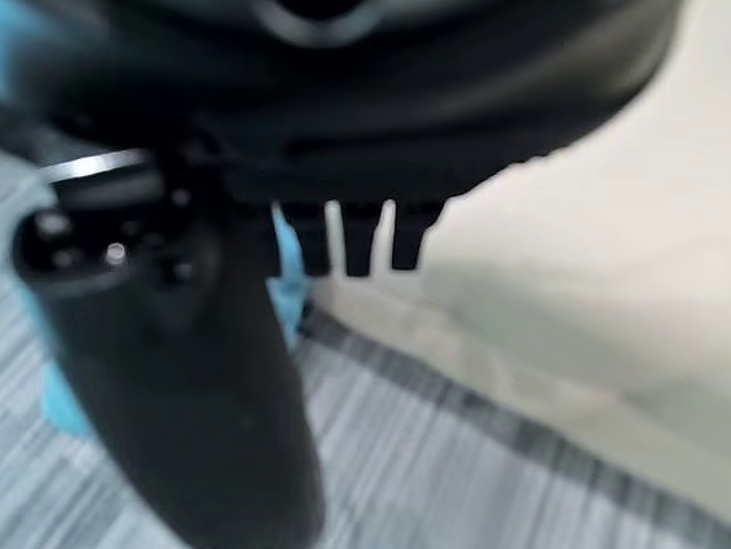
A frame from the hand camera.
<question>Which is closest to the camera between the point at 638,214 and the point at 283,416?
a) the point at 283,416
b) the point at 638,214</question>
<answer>a)</answer>
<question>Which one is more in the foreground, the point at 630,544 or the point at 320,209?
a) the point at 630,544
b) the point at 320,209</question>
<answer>b)</answer>
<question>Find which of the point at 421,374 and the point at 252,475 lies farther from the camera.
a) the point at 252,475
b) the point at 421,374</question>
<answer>b)</answer>
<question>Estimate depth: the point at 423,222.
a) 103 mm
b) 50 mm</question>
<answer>a)</answer>
